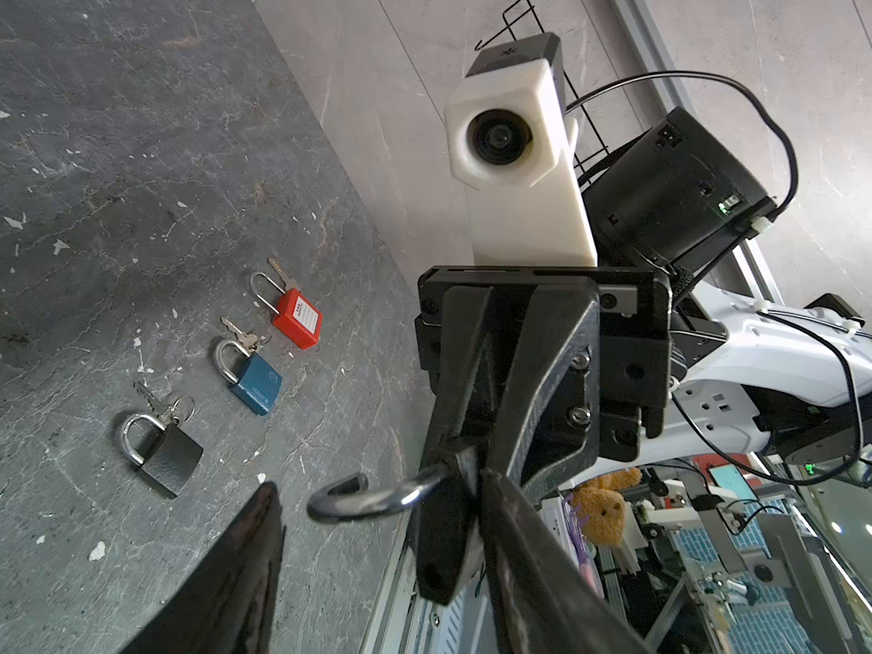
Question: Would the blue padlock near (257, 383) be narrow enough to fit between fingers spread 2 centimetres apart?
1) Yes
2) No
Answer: 2) No

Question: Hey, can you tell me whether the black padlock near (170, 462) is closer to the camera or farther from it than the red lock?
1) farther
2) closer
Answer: 2) closer

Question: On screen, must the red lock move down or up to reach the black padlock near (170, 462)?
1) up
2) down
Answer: 2) down

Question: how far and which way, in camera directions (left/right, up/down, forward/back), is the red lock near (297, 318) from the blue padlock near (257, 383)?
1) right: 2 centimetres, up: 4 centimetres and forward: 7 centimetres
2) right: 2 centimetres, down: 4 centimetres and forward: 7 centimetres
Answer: 1) right: 2 centimetres, up: 4 centimetres and forward: 7 centimetres

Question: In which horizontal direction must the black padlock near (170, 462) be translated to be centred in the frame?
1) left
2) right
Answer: 2) right

